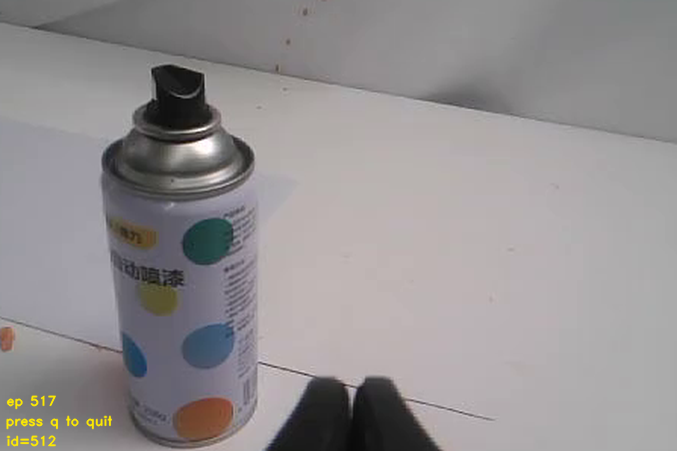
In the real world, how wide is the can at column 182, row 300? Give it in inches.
Somewhere near 2.3 in.
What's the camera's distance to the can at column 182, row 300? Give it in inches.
11.6 in.
